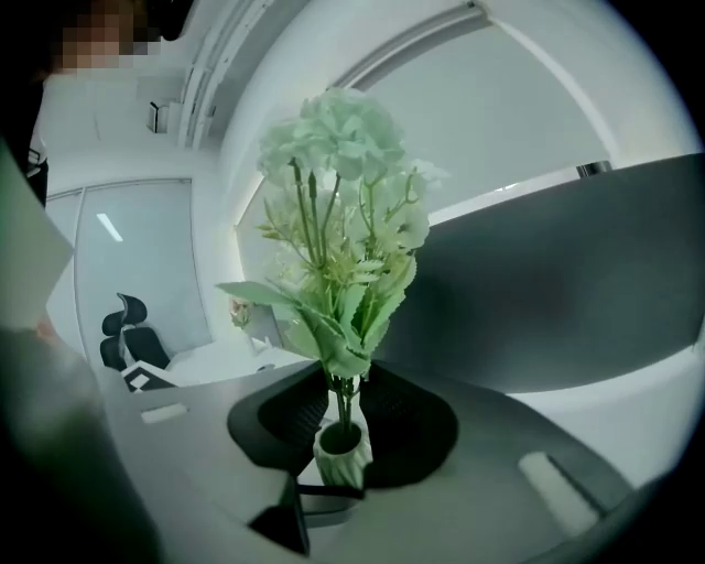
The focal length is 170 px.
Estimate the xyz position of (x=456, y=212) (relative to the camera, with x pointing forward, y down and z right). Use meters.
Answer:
(0.355, -0.164, 0.261)

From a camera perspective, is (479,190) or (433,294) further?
(479,190)

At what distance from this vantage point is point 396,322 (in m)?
0.239

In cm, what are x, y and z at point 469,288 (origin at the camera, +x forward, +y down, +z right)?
(16.4, 1.1, 13.4)

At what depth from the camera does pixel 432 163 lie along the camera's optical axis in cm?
36.0

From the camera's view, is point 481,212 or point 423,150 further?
point 423,150

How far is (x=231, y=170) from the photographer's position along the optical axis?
866 mm

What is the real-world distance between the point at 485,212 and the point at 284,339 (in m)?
0.673

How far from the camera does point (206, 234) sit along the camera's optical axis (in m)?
1.200

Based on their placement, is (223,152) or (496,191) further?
(223,152)

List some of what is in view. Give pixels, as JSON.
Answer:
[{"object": "stems", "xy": [344, 398]}]

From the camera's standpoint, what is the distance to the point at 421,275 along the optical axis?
0.200 meters

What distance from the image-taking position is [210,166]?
1.227 metres

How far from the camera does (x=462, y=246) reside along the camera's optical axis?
161 mm

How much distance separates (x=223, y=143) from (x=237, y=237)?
1035 millimetres

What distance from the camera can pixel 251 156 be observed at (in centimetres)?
70.2

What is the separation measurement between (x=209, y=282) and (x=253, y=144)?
1.156 m

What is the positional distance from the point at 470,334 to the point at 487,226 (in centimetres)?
12.5
